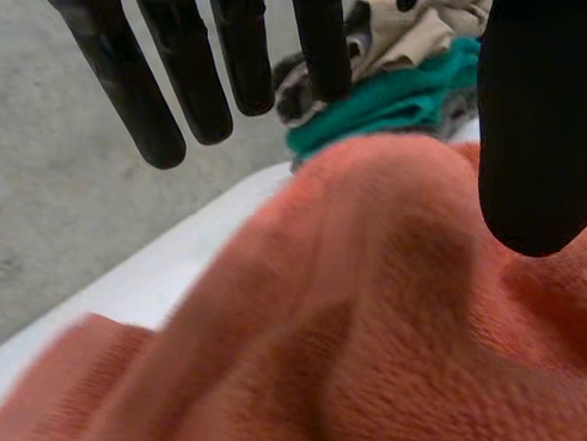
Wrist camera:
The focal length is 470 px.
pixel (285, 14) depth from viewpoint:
1015 millimeters
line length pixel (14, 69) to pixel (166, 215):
281 millimeters
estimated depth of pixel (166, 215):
741 millimeters
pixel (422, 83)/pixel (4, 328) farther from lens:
pixel (4, 328)
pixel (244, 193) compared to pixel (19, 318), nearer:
pixel (19, 318)
